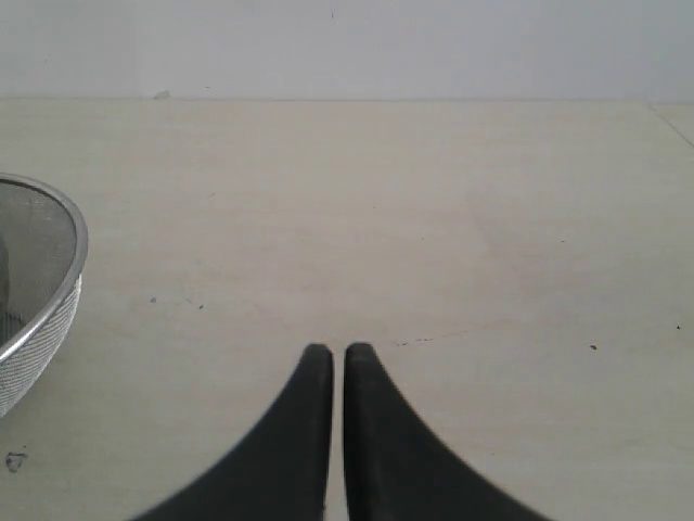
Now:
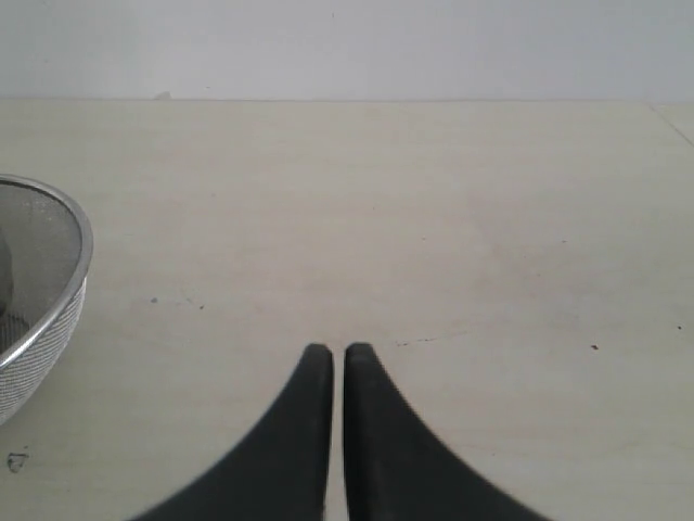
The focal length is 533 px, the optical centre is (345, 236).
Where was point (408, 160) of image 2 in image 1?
[406, 160]
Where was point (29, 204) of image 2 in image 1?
[28, 203]
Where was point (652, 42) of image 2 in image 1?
[649, 44]
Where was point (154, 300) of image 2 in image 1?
[153, 300]
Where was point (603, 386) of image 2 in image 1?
[602, 387]
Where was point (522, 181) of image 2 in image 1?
[520, 182]
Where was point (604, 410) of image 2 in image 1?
[603, 410]
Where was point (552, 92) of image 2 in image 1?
[550, 93]
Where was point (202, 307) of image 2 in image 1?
[201, 307]
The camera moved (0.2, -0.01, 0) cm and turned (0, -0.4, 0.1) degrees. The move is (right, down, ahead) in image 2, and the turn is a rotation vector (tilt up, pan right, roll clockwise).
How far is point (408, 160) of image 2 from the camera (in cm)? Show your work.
Match in image 1: (406, 160)
Lens distortion: small
Corrected for the turn = (406, 160) rotated by (0, 0.4, -0.1) degrees = (410, 160)
Shift in x = 410 − 408 = 2 px, too small to triangulate
Estimated depth ≈ 53.7 cm
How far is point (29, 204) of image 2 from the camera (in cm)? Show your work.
Match in image 1: (28, 203)
Lens distortion: small
Corrected for the turn = (28, 203) rotated by (0, 0.4, -0.1) degrees = (33, 204)
Shift in x = 33 − 29 = 4 px, too small to triangulate
Estimated depth ≈ 34.5 cm
